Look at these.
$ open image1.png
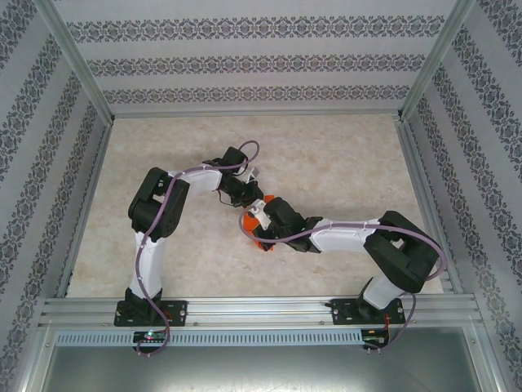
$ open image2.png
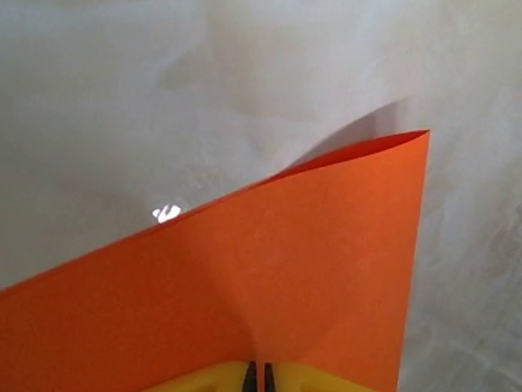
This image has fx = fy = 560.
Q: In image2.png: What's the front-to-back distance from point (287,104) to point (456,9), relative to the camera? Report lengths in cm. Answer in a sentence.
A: The additional distance from the camera to point (456,9), beyond point (287,104), is 2.1 centimeters.
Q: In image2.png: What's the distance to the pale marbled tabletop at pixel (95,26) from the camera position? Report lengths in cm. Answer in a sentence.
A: From where the picture was taken, the pale marbled tabletop at pixel (95,26) is about 5.6 centimeters away.
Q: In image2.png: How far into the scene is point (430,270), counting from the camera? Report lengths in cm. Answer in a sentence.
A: The distance from the camera to point (430,270) is 12.9 centimeters.
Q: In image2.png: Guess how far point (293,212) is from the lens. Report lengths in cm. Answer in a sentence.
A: The depth of point (293,212) is 8.6 centimeters.
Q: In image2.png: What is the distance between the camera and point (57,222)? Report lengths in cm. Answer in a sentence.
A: Point (57,222) is at a depth of 6.1 centimeters.
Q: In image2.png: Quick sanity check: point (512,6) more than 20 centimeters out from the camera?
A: no
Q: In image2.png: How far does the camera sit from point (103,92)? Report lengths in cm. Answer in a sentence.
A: From where the picture was taken, point (103,92) is about 6.0 centimeters away.
